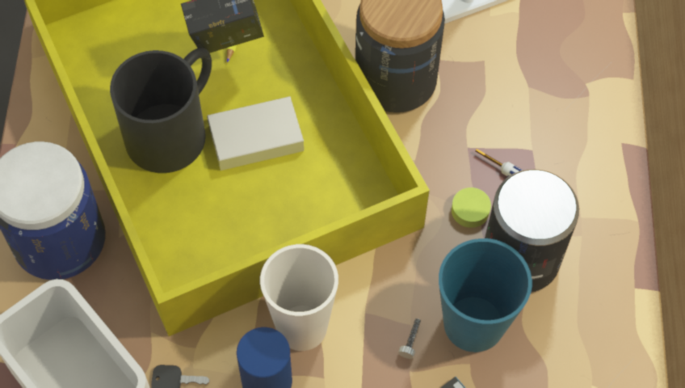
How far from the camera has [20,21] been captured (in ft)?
7.250

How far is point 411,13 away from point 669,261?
48.8 centimetres

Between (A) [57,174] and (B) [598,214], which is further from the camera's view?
(B) [598,214]

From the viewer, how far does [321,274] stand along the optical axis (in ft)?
3.611

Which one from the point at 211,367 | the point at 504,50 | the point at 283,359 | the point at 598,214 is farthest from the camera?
the point at 504,50

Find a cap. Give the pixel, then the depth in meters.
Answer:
[471,207], 1.200 meters

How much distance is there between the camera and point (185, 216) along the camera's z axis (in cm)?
120.5

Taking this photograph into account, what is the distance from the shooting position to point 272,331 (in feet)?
3.529

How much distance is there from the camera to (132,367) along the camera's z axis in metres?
1.061

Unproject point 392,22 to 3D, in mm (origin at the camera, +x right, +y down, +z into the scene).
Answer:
(45, -157, 1163)

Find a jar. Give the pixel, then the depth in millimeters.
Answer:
(400, 50), 1168 millimeters

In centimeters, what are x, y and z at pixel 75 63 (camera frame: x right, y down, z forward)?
(-27.0, -13.2, 128.6)

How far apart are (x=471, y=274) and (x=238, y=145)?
0.850 feet

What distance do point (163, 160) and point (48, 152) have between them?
0.131 m

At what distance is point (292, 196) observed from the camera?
121.6cm

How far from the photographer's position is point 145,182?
4.010 ft

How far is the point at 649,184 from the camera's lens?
4.033 feet

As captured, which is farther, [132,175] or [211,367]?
[132,175]

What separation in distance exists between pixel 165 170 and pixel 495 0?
15.24 inches
